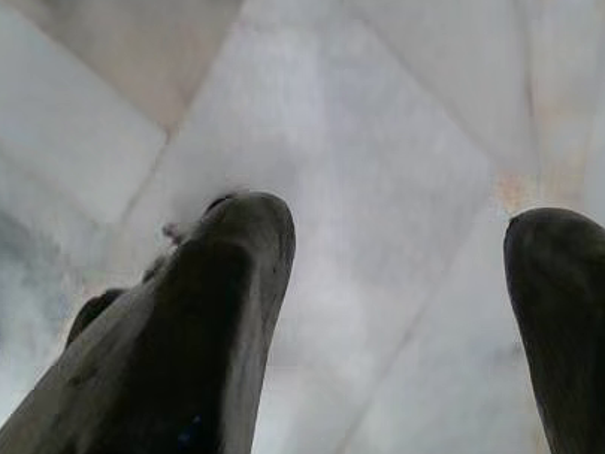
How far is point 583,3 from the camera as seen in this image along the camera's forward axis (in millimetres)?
633

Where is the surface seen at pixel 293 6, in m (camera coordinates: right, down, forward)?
(-0.010, -0.231, 0.620)

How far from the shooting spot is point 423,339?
2.217 feet

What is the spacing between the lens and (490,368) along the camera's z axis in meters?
0.68

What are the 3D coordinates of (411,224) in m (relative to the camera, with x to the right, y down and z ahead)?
(0.120, -0.003, 0.657)

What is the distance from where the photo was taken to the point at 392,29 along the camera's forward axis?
62.8 centimetres

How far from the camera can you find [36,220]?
2.082 ft

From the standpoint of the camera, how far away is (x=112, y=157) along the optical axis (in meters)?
0.63

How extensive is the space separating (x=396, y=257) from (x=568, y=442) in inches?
23.22

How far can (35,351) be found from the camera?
0.65 meters

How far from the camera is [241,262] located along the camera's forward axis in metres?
0.07

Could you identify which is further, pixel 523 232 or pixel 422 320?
pixel 422 320

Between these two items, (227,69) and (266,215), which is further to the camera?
(227,69)

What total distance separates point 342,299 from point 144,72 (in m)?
0.32

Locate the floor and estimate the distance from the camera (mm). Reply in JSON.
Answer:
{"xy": [374, 64], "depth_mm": 632}

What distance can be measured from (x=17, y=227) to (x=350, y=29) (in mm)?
401

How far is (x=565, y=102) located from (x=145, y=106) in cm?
45.5
